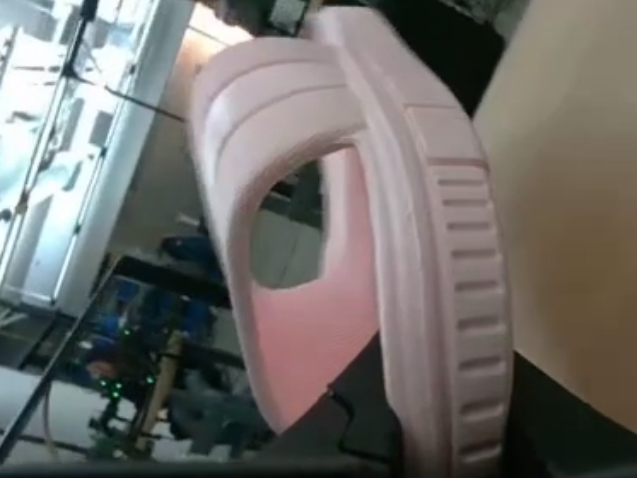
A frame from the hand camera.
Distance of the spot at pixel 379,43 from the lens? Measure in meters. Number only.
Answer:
0.102
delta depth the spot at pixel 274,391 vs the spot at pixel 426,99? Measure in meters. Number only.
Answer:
0.052
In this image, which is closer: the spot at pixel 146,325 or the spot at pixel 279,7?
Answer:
spot at pixel 279,7
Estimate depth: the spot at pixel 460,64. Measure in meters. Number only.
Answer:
2.420
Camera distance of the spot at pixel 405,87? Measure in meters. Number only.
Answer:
0.089
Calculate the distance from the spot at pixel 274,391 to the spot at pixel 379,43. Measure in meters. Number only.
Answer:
0.086
